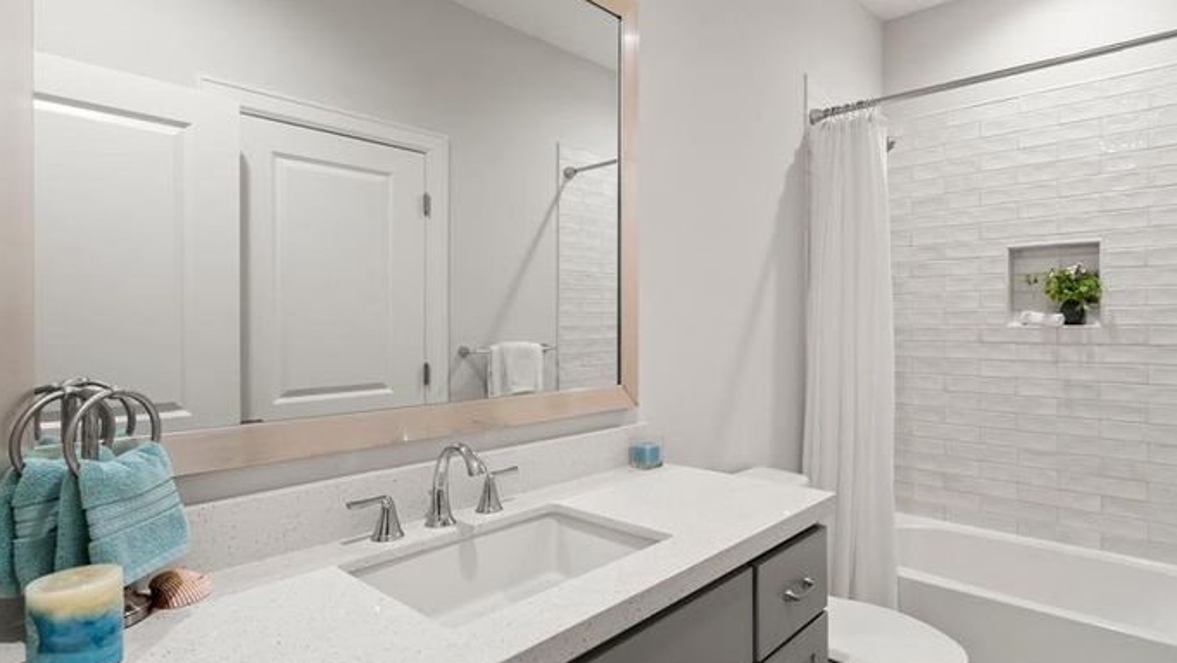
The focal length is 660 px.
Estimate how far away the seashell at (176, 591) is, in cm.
87.1
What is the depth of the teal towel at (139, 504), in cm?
81.1
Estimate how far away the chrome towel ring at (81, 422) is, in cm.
82.1
